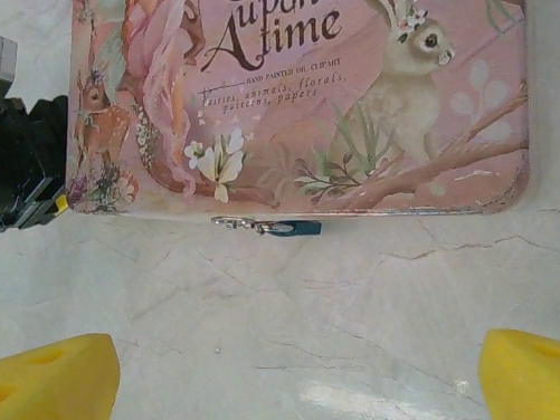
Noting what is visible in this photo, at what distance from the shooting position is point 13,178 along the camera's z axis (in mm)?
275

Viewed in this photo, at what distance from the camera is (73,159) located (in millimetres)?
259

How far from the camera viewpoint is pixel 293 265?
276 millimetres

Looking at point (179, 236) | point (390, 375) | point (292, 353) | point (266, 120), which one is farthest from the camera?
point (179, 236)

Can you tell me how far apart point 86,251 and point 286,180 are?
0.290m

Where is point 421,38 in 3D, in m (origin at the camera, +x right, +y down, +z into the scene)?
(0.048, -0.058, 0.145)

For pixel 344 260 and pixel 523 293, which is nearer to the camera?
pixel 523 293

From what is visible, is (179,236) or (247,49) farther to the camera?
(179,236)

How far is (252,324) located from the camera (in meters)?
0.293

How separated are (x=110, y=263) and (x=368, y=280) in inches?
9.28

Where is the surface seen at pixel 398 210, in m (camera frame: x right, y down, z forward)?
(0.041, 0.000, 0.150)

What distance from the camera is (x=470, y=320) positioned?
0.217 meters

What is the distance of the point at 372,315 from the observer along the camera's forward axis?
246 millimetres

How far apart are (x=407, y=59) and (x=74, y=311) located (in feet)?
1.242

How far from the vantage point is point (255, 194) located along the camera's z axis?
18.5cm

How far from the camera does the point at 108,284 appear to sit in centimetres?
38.1

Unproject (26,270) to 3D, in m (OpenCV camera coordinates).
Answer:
(-0.262, 0.063, 0.461)

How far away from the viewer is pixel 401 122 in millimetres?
149

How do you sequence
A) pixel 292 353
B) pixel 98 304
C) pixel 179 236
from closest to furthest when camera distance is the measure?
pixel 292 353 < pixel 179 236 < pixel 98 304

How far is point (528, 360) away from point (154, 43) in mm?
213

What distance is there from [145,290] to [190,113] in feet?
0.634

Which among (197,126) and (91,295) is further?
(91,295)

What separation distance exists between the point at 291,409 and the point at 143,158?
176 millimetres
